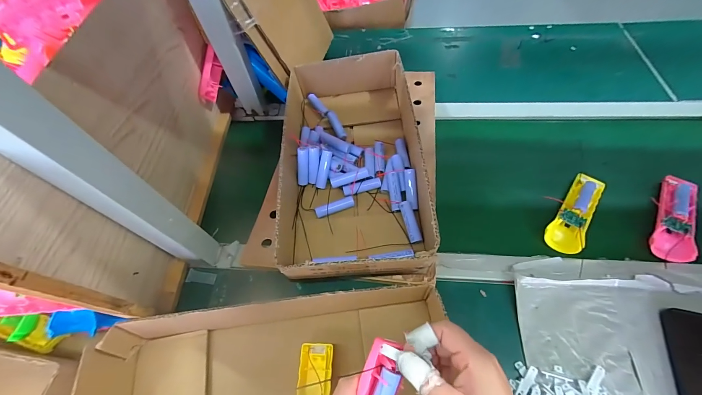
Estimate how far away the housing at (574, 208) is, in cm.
47.6
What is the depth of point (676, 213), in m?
0.442
